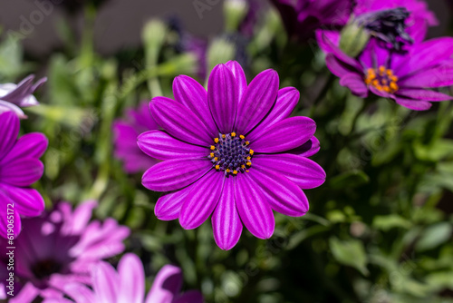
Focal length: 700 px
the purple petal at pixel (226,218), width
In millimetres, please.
8 mm
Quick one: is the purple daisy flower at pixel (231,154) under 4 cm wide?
nope
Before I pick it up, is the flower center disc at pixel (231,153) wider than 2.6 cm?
nope
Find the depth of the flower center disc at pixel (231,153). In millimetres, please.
225 mm
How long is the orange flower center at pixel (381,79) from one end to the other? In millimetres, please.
12 mm
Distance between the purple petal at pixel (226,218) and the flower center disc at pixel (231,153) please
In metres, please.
0.02 m
